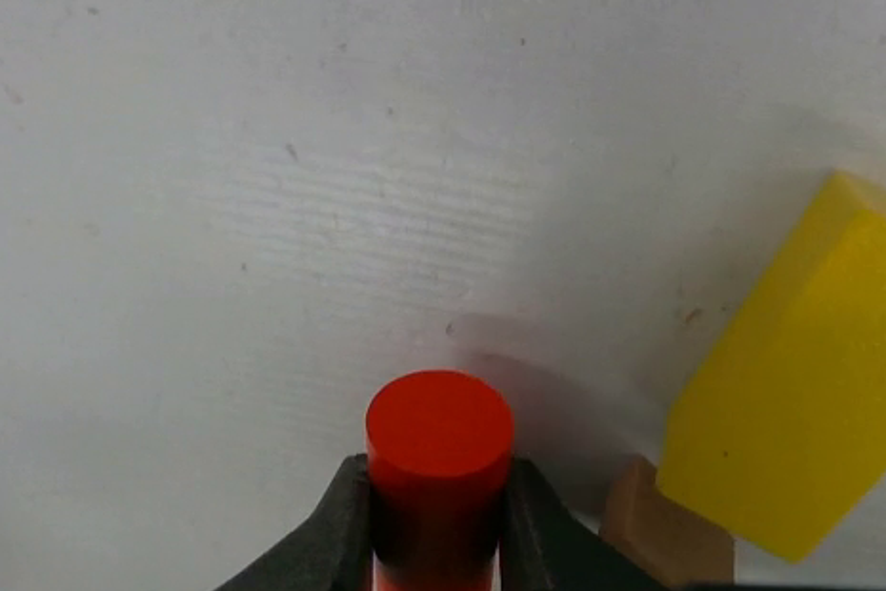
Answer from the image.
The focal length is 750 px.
Imagine a barrier running down the right edge of the frame. Which would be nearer to it sideways, the yellow block at (839, 368) or the red cylinder at (439, 431)? -> the yellow block
Relative to the yellow block at (839, 368), does the gripper go toward or away from it when sliding slightly left in the camera's view? -> away from
